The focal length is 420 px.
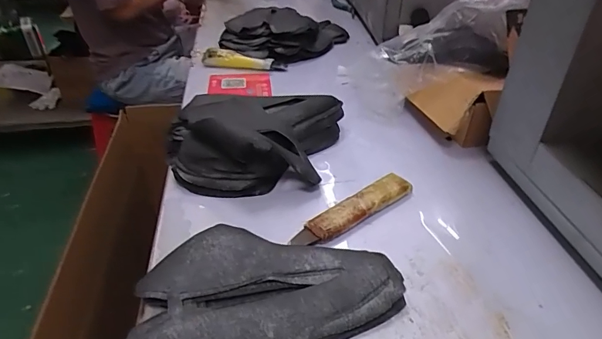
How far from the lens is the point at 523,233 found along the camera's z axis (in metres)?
0.511

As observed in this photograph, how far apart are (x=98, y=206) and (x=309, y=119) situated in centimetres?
110.9

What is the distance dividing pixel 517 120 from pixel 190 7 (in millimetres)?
1732

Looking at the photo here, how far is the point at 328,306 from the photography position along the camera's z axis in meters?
0.394

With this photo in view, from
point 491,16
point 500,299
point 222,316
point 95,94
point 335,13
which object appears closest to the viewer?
point 222,316

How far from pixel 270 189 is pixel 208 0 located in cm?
92.9

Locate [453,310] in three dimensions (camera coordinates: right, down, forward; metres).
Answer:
(0.152, 0.141, 0.419)

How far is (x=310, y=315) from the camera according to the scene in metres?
0.388

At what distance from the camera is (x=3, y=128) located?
2.129 metres

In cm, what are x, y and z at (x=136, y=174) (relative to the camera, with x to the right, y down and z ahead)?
(-56.1, 1.7, 142.5)

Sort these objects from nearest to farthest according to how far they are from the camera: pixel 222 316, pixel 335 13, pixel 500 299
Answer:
pixel 222 316 < pixel 500 299 < pixel 335 13

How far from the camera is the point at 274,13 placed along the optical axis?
1018 millimetres

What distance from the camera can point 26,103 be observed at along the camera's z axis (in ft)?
7.424

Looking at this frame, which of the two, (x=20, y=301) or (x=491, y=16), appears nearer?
(x=491, y=16)

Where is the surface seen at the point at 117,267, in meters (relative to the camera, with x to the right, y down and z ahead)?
(-0.631, 0.337, 1.433)

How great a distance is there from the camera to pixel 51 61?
2.128m

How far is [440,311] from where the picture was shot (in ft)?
1.373

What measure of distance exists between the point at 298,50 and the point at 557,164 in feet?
1.861

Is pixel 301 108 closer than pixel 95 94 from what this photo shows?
Yes

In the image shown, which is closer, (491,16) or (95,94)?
(491,16)

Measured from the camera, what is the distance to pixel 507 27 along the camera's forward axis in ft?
2.005

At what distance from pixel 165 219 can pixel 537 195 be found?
17.68 inches

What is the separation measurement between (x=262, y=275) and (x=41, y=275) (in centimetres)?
144.9
